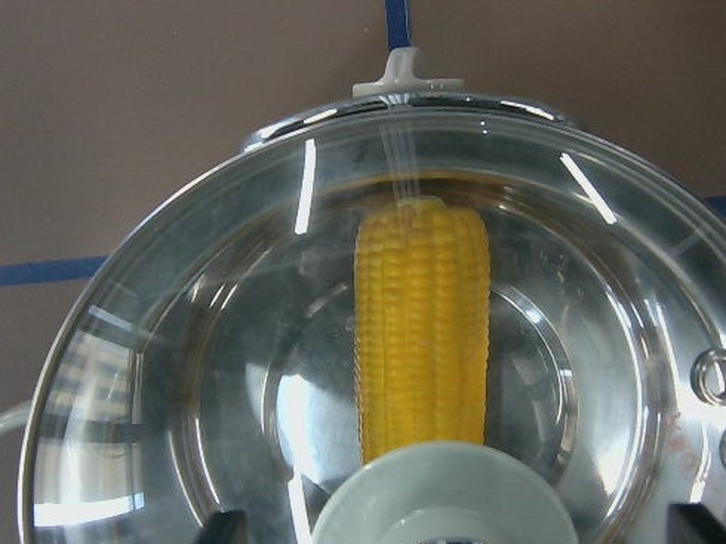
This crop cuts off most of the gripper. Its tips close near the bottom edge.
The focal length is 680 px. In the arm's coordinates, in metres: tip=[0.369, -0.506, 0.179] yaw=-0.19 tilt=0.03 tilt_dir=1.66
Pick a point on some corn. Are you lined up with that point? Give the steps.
Corn: at (421, 252)
Spot straight below the gripper: (452, 519)
Offset right in the image ~ -0.005 m
Offset up in the image ~ 0.059 m
Image right, in the arm's axes = (cos(yaw), sin(yaw)) = (cos(-0.19), sin(-0.19)) = (0.982, -0.189)
Image up, in the arm's axes = (-sin(yaw), cos(yaw)) = (0.189, 0.982)
Move = offset right * image right + offset up * image up = -0.005 * (0.982, -0.189) + 0.059 * (0.189, 0.982) = (0.006, 0.059) m
Goal = tip + move = (0.369, -0.506) + (0.006, 0.059) = (0.375, -0.447) m
Length of the move = sqrt(0.006**2 + 0.059**2) = 0.059 m
Lined up (within 0.02 m)? 0.059 >= 0.02, so no
